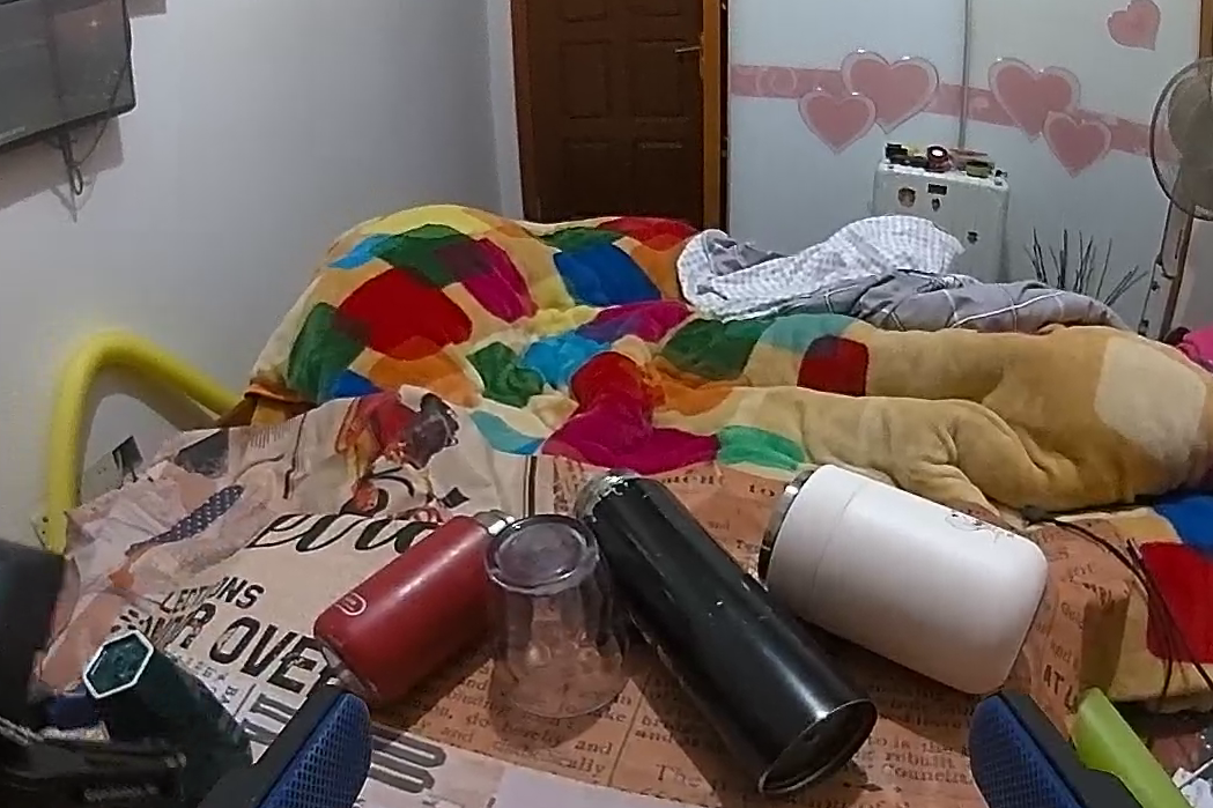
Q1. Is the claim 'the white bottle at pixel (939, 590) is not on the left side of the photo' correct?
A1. yes

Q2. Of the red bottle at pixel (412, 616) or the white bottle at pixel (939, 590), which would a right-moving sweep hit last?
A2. the white bottle

